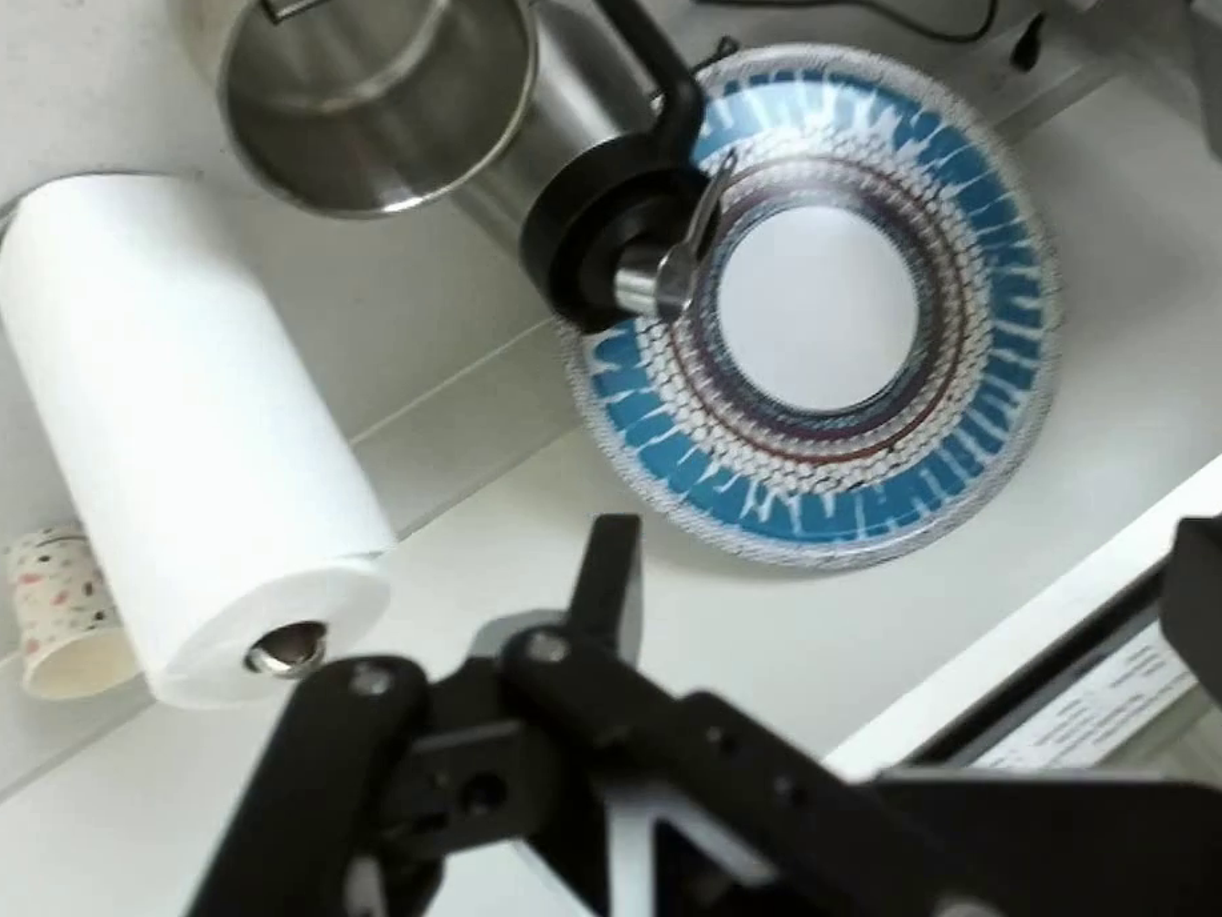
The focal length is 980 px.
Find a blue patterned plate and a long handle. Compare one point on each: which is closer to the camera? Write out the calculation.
Blue patterned plate: pixel (813, 419), depth ≈ 79.6 cm
Long handle: pixel (677, 125), depth ≈ 57.2 cm
Comparison: 57.2 < 79.6
Answer: long handle
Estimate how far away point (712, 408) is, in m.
0.78
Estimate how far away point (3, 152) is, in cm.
51.9
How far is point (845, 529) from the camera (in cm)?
79.5
